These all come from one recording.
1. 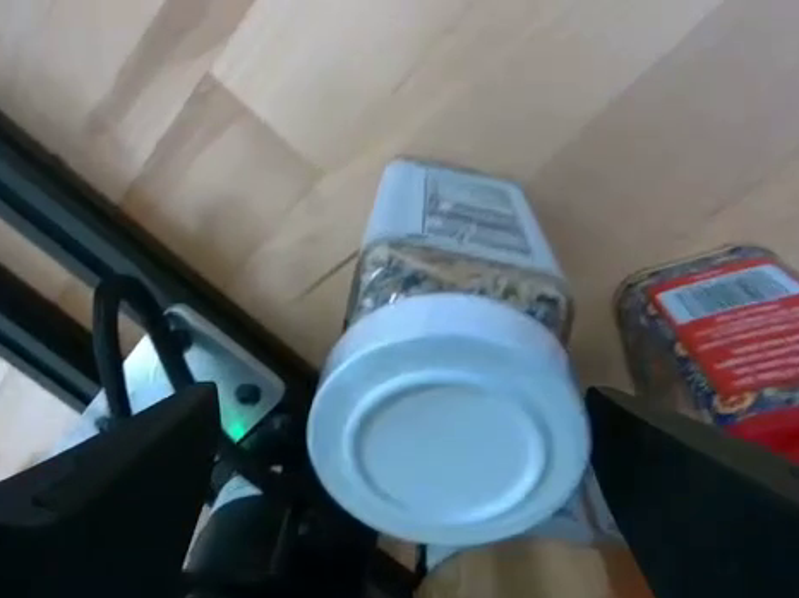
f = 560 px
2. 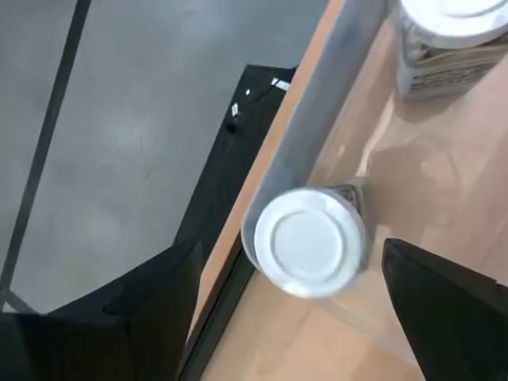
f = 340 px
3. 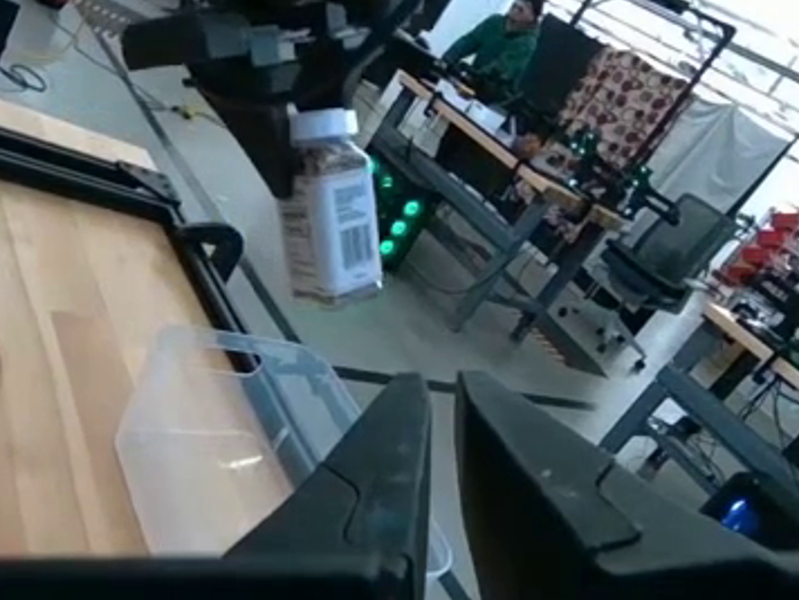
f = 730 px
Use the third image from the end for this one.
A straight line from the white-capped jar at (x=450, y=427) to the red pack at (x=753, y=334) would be 9.8 cm long.
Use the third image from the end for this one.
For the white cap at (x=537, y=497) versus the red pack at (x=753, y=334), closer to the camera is the white cap.
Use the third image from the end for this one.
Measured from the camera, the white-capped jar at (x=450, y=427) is 8.3 cm away.
